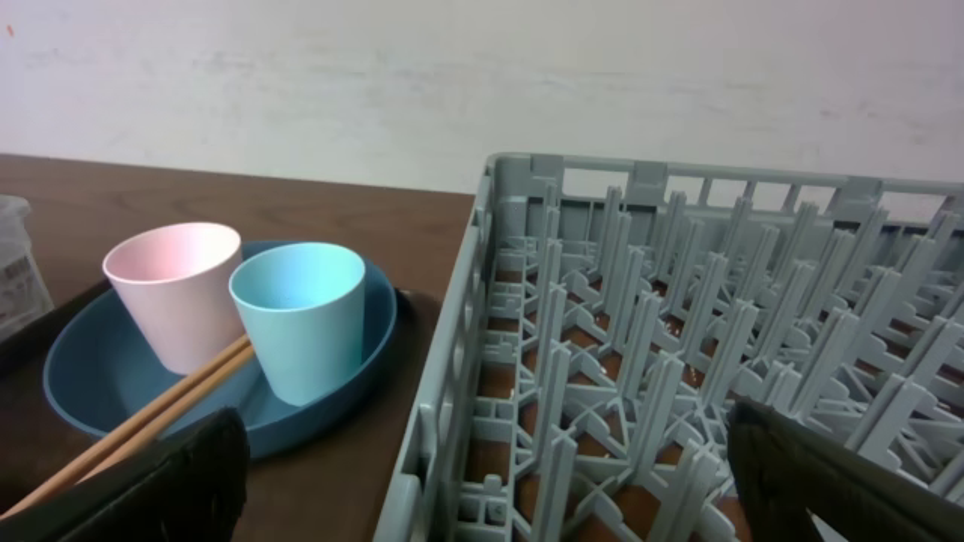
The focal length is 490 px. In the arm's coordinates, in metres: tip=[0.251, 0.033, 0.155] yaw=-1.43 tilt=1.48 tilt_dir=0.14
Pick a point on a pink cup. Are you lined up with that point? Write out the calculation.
Pink cup: pixel (196, 247)
Spot straight below the gripper: below the picture
Offset right in the picture ≈ -0.190 m
Offset up in the picture ≈ 0.227 m
Picture right, in the arm's axes = (cos(yaw), sin(yaw)) = (cos(-1.43), sin(-1.43)) = (0.140, -0.990)
Picture up, in the arm's axes = (-sin(yaw), cos(yaw)) = (0.990, 0.140)
Move = offset right × picture right + offset up × picture up = -0.190 × (0.140, -0.990) + 0.227 × (0.990, 0.140) = (0.198, 0.220) m
Target = tip + move = (0.251, 0.033) + (0.198, 0.220) = (0.449, 0.253) m
Length of the move = √(0.198² + 0.220²) = 0.296 m
Lined up (within 0.02 m)? 0.296 ≥ 0.02, so no
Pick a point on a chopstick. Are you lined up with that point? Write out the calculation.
Chopstick: pixel (166, 408)
Spot straight below the gripper: below the picture
Offset right in the picture ≈ -0.156 m
Offset up in the picture ≈ 0.112 m
Picture right, in the arm's axes = (cos(yaw), sin(yaw)) = (cos(-1.43), sin(-1.43)) = (0.140, -0.990)
Picture up, in the arm's axes = (-sin(yaw), cos(yaw)) = (0.990, 0.140)
Move = offset right × picture right + offset up × picture up = -0.156 × (0.140, -0.990) + 0.112 × (0.990, 0.140) = (0.089, 0.170) m
Target = tip + move = (0.251, 0.033) + (0.089, 0.170) = (0.340, 0.203) m
Length of the move = √(0.089² + 0.170²) = 0.192 m
Lined up (within 0.02 m)? 0.192 ≥ 0.02, so no
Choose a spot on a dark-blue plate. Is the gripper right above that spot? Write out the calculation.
Dark-blue plate: pixel (106, 374)
Spot straight below the gripper: below the picture
Offset right in the picture ≈ -0.233 m
Offset up in the picture ≈ 0.166 m
Picture right, in the arm's axes = (cos(yaw), sin(yaw)) = (cos(-1.43), sin(-1.43)) = (0.140, -0.990)
Picture up, in the arm's axes = (-sin(yaw), cos(yaw)) = (0.990, 0.140)
Move = offset right × picture right + offset up × picture up = -0.233 × (0.140, -0.990) + 0.166 × (0.990, 0.140) = (0.132, 0.254) m
Target = tip + move = (0.251, 0.033) + (0.132, 0.254) = (0.383, 0.287) m
Length of the move = √(0.132² + 0.254²) = 0.286 m
Lined up (within 0.02 m)? 0.286 ≥ 0.02, so no
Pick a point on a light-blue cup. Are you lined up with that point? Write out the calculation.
Light-blue cup: pixel (295, 286)
Spot straight below the gripper: below the picture
Offset right in the picture ≈ -0.117 m
Offset up in the picture ≈ 0.202 m
Picture right, in the arm's axes = (cos(yaw), sin(yaw)) = (cos(-1.43), sin(-1.43)) = (0.140, -0.990)
Picture up, in the arm's axes = (-sin(yaw), cos(yaw)) = (0.990, 0.140)
Move = offset right × picture right + offset up × picture up = -0.117 × (0.140, -0.990) + 0.202 × (0.990, 0.140) = (0.184, 0.144) m
Target = tip + move = (0.251, 0.033) + (0.184, 0.144) = (0.435, 0.177) m
Length of the move = √(0.184² + 0.144²) = 0.234 m
Lined up (within 0.02 m)? 0.234 ≥ 0.02, so no
